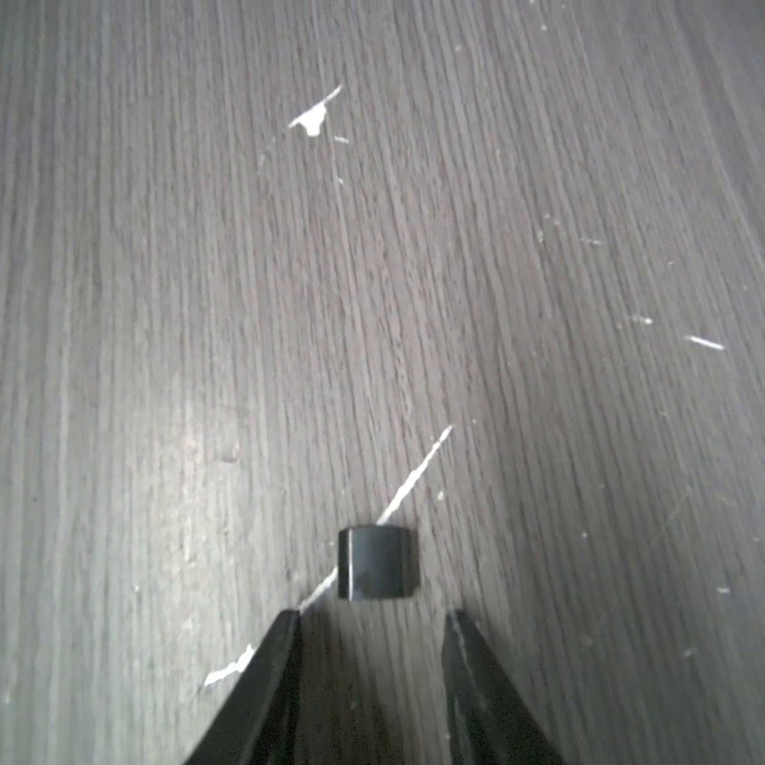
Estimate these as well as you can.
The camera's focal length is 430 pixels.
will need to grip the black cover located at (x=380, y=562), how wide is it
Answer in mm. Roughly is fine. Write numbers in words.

nineteen millimetres

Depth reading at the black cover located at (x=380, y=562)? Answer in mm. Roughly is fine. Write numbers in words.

ninety-six millimetres

